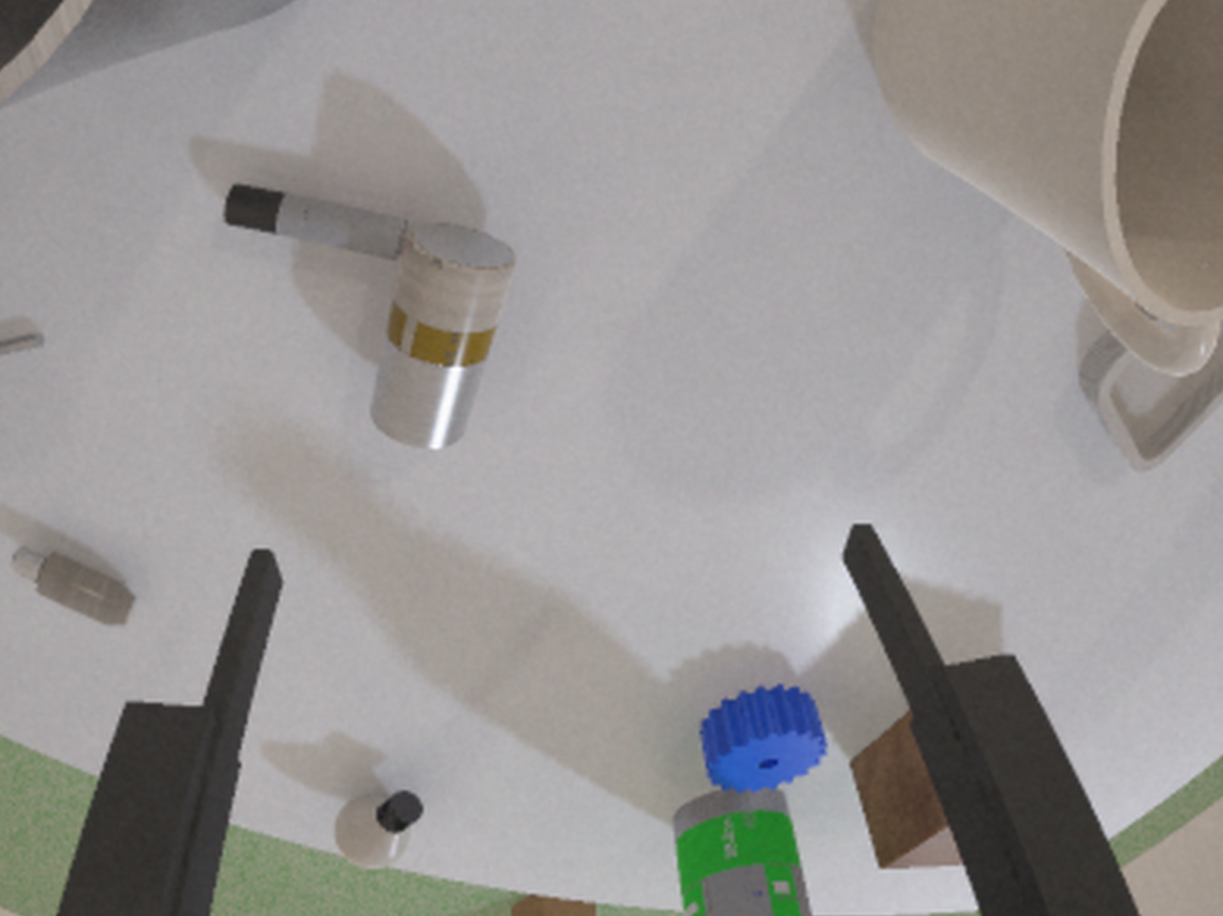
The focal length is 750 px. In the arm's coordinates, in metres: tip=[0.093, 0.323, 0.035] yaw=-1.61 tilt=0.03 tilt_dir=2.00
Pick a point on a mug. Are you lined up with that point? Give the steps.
Mug: pixel (1045, 92)
Spot straight below the gripper: (553, 349)
Gap right in the picture ≈ 0.077 m
Gap up in the picture ≈ 0.087 m
Picture right, in the arm's axes = (cos(yaw), sin(yaw)) = (cos(-1.61), sin(-1.61)) = (-0.039, -0.999)
Picture up, in the arm's axes = (-sin(yaw), cos(yaw)) = (0.999, -0.039)
Move = gap right * picture right + gap up * picture up = 0.077 * (-0.039, -0.999) + 0.087 * (0.999, -0.039) = (0.084, -0.080) m
Target = tip + move = (0.093, 0.323) + (0.084, -0.080) = (0.177, 0.243) m
Distance to move = sqrt(0.084^2 + (-0.080)^2) = 0.116 m
Lined up (within 0.02 m)? 0.116 >= 0.02, so no
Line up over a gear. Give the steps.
Gear: pixel (763, 738)
Spot straight below the gripper: (553, 349)
Gap right in the picture ≈ 0.085 m
Gap up in the picture ≈ -0.162 m
Picture right, in the arm's axes = (cos(yaw), sin(yaw)) = (cos(-1.61), sin(-1.61)) = (-0.039, -0.999)
Picture up, in the arm's axes = (-sin(yaw), cos(yaw)) = (0.999, -0.039)
Move = gap right * picture right + gap up * picture up = 0.085 * (-0.039, -0.999) + (-0.162) * (0.999, -0.039) = (-0.165, -0.079) m
Target = tip + move = (0.093, 0.323) + (-0.165, -0.079) = (-0.072, 0.244) m
Distance to move = sqrt((-0.165)^2 + (-0.079)^2) = 0.183 m
Lined up before the move (within 0.02 m)? 0.183 >= 0.02, so no
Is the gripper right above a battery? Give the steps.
Battery: pixel (440, 334)
Spot straight below the gripper: (553, 349)
Gap right in the picture ≈ -0.027 m
Gap up in the picture ≈ 0.019 m
Picture right, in the arm's axes = (cos(yaw), sin(yaw)) = (cos(-1.61), sin(-1.61)) = (-0.039, -0.999)
Picture up, in the arm's axes = (-sin(yaw), cos(yaw)) = (0.999, -0.039)
Move = gap right * picture right + gap up * picture up = -0.027 * (-0.039, -0.999) + 0.019 * (0.999, -0.039) = (0.020, 0.026) m
Target = tip + move = (0.093, 0.323) + (0.020, 0.026) = (0.113, 0.349) m
Distance to move = sqrt(0.020^2 + 0.026^2) = 0.033 m
Lined up (within 0.02 m)? 0.033 >= 0.02, so no
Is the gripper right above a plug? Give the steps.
Plug: pixel (76, 585)
Spot straight below the gripper: (553, 349)
Gap right in the picture ≈ -0.172 m
Gap up in the picture ≈ -0.081 m
Picture right, in the arm's axes = (cos(yaw), sin(yaw)) = (cos(-1.61), sin(-1.61)) = (-0.039, -0.999)
Picture up, in the arm's axes = (-sin(yaw), cos(yaw)) = (0.999, -0.039)
Move = gap right * picture right + gap up * picture up = -0.172 * (-0.039, -0.999) + (-0.081) * (0.999, -0.039) = (-0.074, 0.175) m
Target = tip + move = (0.093, 0.323) + (-0.074, 0.175) = (0.019, 0.498) m
Distance to move = sqrt((-0.074)^2 + 0.175^2) = 0.190 m
Lined up (within 0.02 m)? 0.190 >= 0.02, so no
